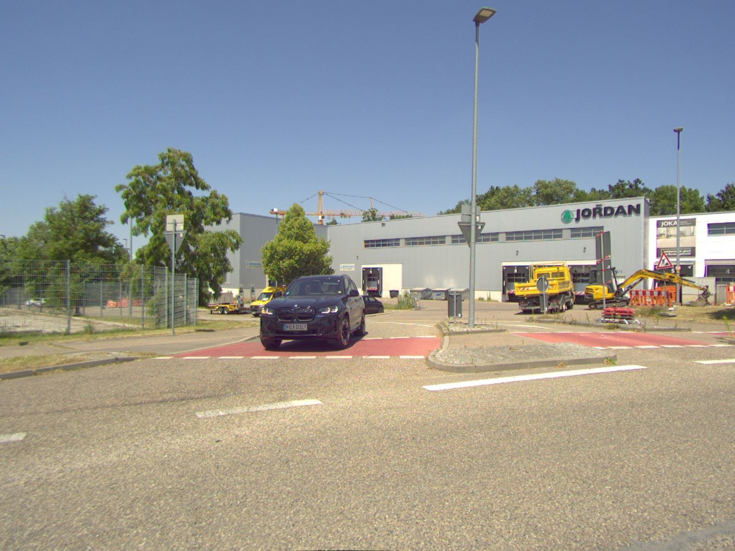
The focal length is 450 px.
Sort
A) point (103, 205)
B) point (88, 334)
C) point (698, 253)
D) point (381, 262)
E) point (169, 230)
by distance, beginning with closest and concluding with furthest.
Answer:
1. point (88, 334)
2. point (169, 230)
3. point (103, 205)
4. point (698, 253)
5. point (381, 262)

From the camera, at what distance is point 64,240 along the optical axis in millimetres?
29656

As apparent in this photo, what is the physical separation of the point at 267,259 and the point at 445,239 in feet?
99.5

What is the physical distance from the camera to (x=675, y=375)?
6.92 m

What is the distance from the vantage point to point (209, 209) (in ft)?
81.4

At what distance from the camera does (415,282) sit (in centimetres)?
6538

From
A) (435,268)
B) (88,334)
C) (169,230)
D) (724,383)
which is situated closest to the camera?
(724,383)

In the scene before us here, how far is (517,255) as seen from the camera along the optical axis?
56949 mm

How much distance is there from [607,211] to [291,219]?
35.4 meters

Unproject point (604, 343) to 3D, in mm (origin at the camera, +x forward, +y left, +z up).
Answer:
(9775, -4996, -1384)

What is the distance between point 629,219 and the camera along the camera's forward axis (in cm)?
5000

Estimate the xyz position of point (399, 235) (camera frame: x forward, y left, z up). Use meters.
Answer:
(67.04, -4.71, 5.68)

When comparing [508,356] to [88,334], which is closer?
[508,356]

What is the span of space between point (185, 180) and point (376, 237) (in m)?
46.2

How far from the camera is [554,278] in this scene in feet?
88.1

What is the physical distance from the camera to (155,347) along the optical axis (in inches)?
366

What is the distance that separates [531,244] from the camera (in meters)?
56.0

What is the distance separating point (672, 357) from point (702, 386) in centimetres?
234

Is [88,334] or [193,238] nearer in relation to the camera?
[88,334]

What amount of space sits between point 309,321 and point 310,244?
28.8 meters

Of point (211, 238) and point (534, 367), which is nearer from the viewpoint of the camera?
point (534, 367)

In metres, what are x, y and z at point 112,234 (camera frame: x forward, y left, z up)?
(34.09, 19.67, 3.06)

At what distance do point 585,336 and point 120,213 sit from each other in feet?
76.3
